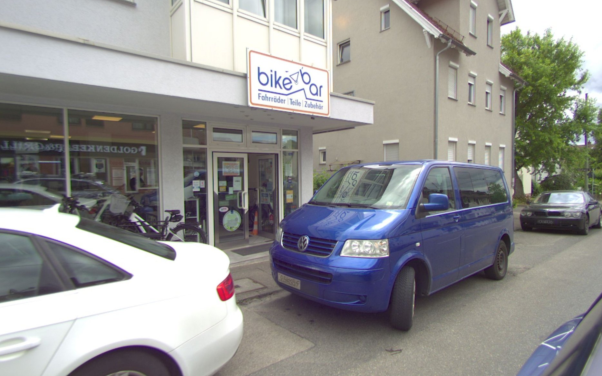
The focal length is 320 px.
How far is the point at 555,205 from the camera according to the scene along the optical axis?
11.1 m

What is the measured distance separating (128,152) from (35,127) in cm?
245

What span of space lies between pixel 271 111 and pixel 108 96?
2.86 m

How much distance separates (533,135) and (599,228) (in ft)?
58.0

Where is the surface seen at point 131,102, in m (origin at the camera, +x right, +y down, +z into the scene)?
(-2.83, -1.39, 5.30)

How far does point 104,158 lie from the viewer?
33.3 ft

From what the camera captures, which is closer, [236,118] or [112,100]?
[112,100]

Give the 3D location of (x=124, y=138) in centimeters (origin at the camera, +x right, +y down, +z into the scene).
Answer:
(-605, -162, 1084)

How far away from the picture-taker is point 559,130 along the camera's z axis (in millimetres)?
28299

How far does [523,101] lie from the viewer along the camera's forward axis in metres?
26.6

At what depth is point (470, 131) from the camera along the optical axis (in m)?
14.3

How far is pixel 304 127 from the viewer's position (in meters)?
8.32

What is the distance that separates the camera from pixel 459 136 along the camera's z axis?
13.5m

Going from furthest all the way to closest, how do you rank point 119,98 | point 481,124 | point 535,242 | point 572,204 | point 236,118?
point 481,124, point 572,204, point 535,242, point 236,118, point 119,98

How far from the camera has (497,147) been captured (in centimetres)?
1635

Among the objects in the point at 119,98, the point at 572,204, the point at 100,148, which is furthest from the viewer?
the point at 572,204

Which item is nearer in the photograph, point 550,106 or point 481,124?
point 481,124

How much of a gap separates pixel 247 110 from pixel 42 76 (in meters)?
3.32

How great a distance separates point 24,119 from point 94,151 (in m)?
2.49

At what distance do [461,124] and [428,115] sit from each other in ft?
7.50

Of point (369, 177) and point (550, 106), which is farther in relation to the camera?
point (550, 106)

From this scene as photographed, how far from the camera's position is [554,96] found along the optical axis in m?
24.7

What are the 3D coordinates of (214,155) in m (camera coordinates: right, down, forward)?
(-1.82, -0.66, 6.69)
